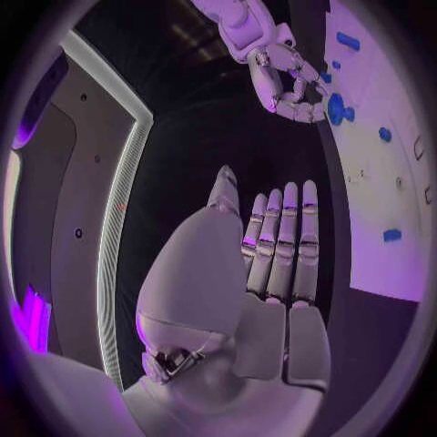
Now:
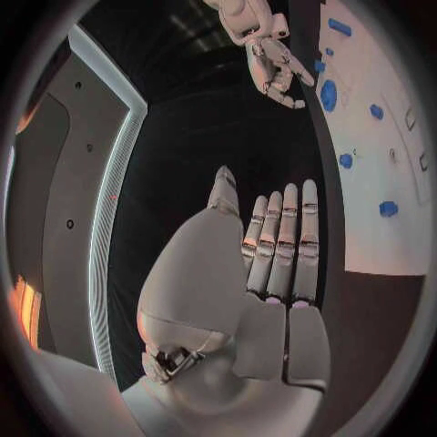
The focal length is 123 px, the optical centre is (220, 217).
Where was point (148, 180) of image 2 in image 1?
[156, 191]
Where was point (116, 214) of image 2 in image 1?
[125, 223]
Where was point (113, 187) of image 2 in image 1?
[121, 197]
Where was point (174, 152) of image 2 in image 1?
[180, 163]
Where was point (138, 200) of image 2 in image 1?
[146, 211]
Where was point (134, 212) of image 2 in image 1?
[142, 222]
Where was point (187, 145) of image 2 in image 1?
[193, 156]
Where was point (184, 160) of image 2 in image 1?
[191, 172]
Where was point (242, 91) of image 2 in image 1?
[247, 100]
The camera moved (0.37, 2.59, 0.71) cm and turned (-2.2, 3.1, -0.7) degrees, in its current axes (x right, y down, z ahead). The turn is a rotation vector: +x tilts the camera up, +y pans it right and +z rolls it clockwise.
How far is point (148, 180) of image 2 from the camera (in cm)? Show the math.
In image 1: (156, 191)
Lens distortion: too large to triangulate
Depth ≈ 86.0 cm
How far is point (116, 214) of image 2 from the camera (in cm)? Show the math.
In image 1: (125, 223)
Lens distortion: too large to triangulate
Depth ≈ 91.4 cm
